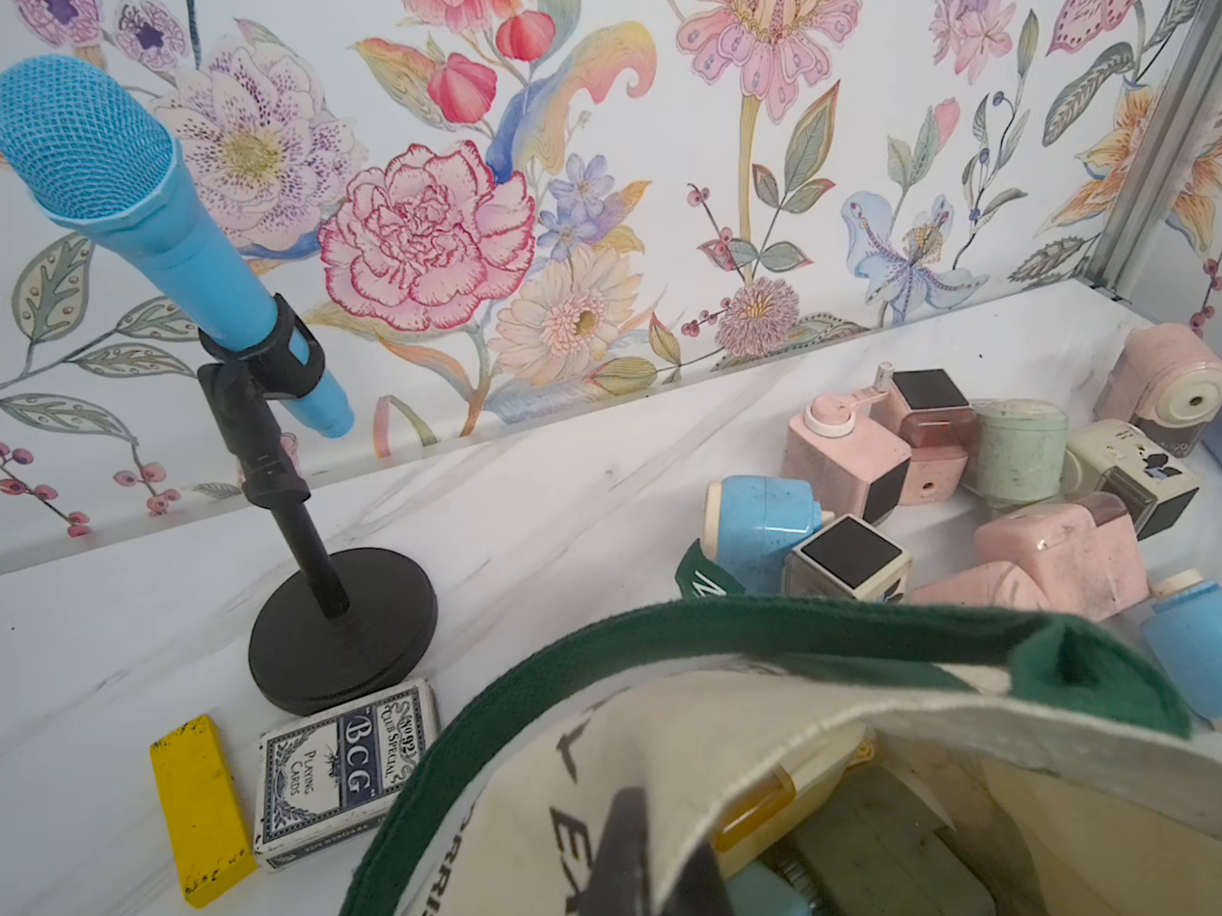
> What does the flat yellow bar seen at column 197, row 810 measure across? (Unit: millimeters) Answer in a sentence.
The real-world width of the flat yellow bar seen at column 197, row 810 is close to 36 millimeters.
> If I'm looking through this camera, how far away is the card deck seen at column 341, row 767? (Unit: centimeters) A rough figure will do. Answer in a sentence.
From where the picture was taken, the card deck seen at column 341, row 767 is about 34 centimeters away.
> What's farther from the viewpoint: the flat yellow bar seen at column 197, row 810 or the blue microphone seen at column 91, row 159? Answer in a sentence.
Comparing how far the flat yellow bar seen at column 197, row 810 and the blue microphone seen at column 91, row 159 are from the camera, the farther is the flat yellow bar.
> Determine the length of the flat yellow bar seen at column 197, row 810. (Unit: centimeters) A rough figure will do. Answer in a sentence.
The physical length of the flat yellow bar seen at column 197, row 810 comes to roughly 9 centimeters.
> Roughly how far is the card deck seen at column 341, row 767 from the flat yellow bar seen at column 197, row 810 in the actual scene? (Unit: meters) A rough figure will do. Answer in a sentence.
The real-world distance between the card deck seen at column 341, row 767 and the flat yellow bar seen at column 197, row 810 is approximately 0.07 meters.
